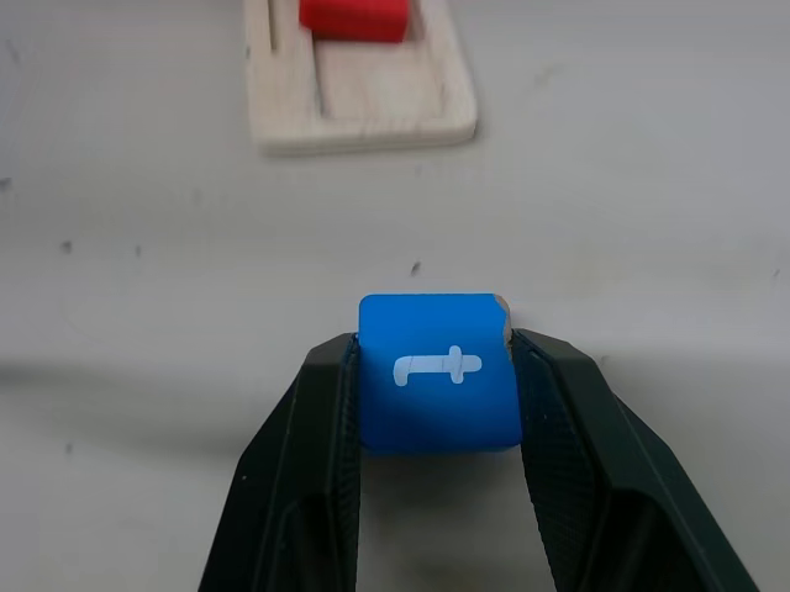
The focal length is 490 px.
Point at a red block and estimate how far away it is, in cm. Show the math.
Position in the image: (333, 19)
Edges: (300, 20), (407, 20)
Apparent span = 407 − 300 = 107 px
Actual span ≈ 3.0 cm
Depth = focal length × actual span / apparent span = 490 × 3.0 / 107 = 13.7 cm
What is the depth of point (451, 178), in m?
0.123
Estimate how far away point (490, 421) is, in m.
0.086
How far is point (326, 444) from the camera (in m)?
0.064
